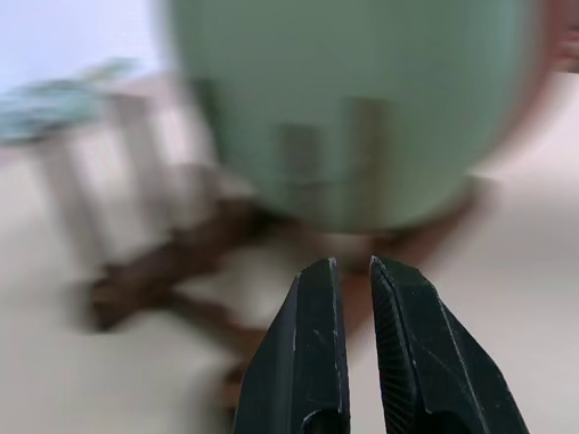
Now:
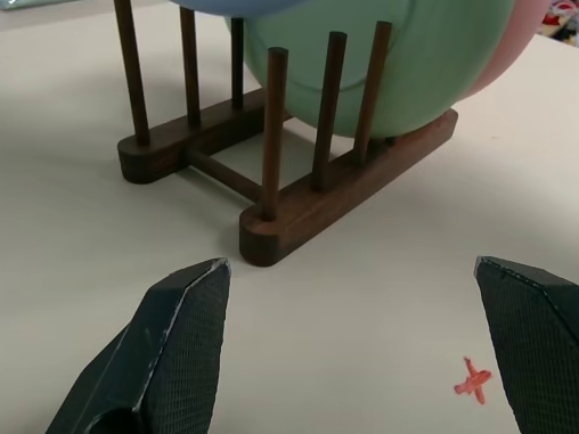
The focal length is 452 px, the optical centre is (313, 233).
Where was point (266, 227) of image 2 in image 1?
hidden
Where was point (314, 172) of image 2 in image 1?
hidden
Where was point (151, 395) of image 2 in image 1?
on the gripper
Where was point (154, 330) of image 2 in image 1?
on the gripper
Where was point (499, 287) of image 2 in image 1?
on the gripper
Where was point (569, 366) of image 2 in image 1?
on the gripper
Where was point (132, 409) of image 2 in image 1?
on the gripper
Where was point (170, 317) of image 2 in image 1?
on the gripper
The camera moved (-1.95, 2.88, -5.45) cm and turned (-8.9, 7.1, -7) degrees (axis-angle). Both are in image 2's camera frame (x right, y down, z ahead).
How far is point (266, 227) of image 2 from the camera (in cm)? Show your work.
In image 1: hidden, so can't triangulate
Estimated depth ≈ 21.5 cm
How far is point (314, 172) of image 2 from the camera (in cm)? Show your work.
In image 1: hidden, so can't triangulate
Estimated depth ≈ 23.9 cm
